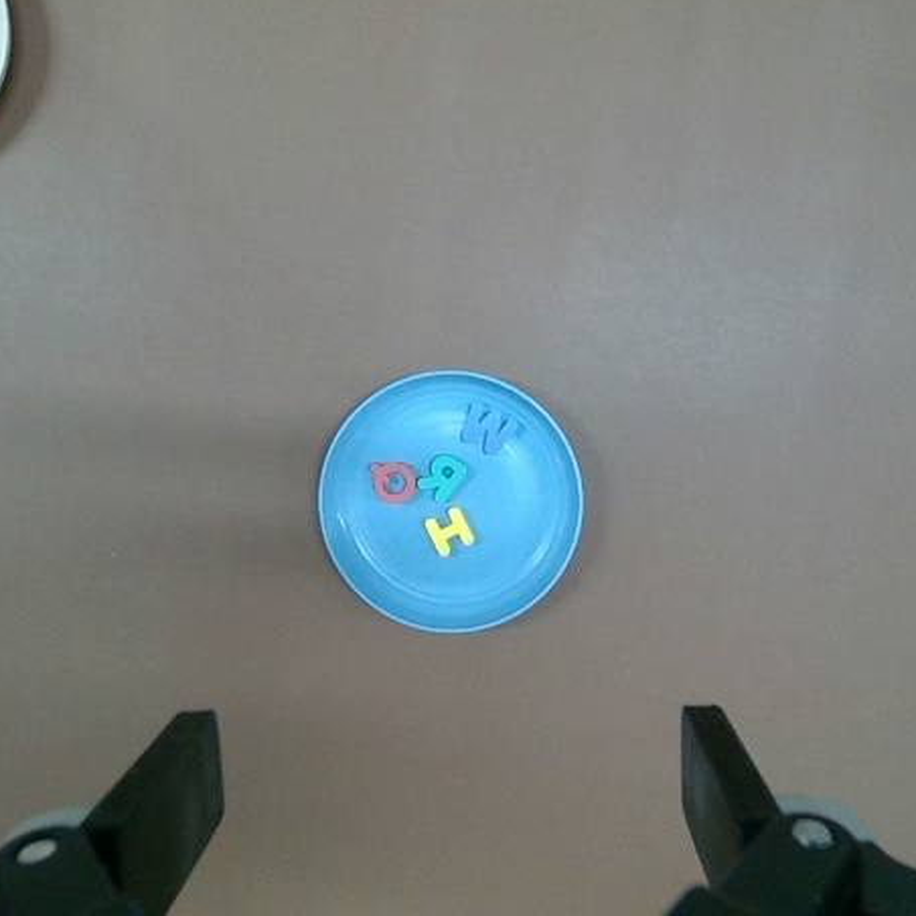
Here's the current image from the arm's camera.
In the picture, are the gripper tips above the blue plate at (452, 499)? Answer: no
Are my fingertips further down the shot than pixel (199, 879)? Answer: no
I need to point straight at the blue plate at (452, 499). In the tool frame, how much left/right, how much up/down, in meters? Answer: left: 0.025, down: 0.042
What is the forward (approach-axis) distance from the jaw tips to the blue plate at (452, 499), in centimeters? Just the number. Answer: 43.7
